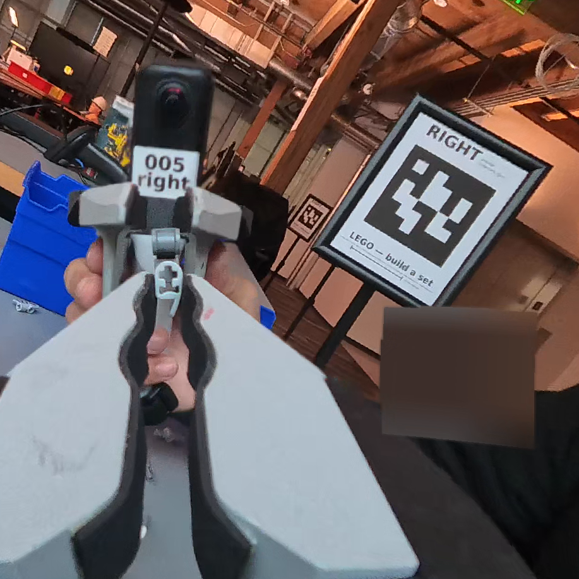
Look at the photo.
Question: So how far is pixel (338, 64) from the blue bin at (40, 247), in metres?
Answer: 3.90

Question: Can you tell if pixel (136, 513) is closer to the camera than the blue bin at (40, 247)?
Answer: Yep

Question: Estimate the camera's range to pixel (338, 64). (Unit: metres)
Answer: 3.97

